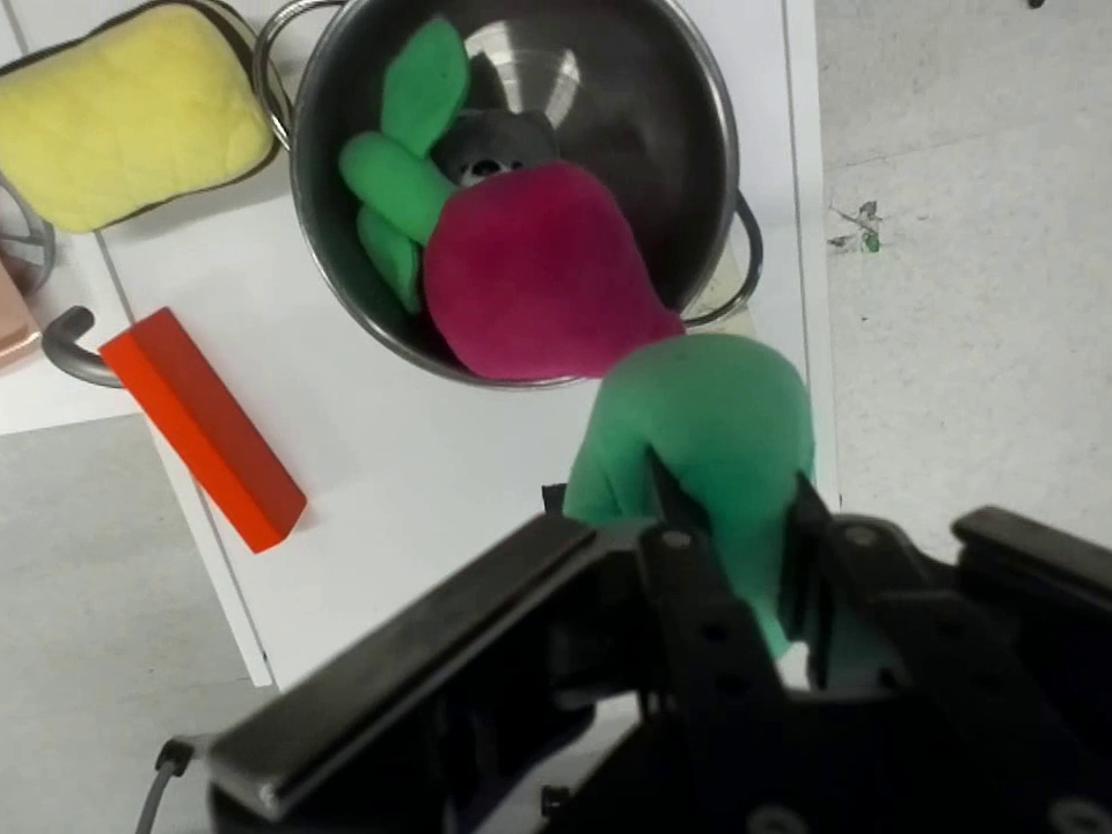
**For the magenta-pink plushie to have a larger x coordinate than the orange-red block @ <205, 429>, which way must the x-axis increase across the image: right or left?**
right

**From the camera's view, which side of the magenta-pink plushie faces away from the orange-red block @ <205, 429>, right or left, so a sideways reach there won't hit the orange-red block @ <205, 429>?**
right

